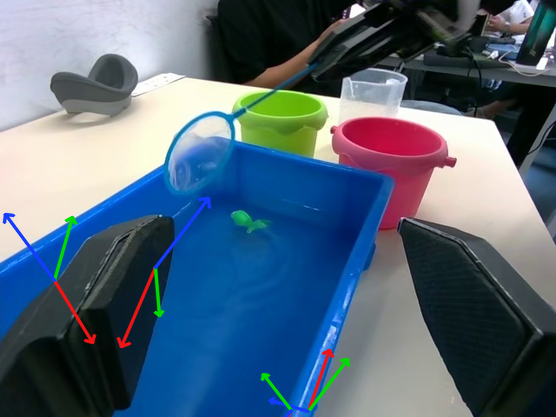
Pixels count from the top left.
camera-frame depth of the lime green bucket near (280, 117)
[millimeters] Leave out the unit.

331

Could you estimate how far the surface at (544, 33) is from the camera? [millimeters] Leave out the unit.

994

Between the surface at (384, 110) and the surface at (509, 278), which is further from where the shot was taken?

surface at (384, 110)

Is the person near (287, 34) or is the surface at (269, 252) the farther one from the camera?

person near (287, 34)

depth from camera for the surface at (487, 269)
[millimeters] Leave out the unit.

63

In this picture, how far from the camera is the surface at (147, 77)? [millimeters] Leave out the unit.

809

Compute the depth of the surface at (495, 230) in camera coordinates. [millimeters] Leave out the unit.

349

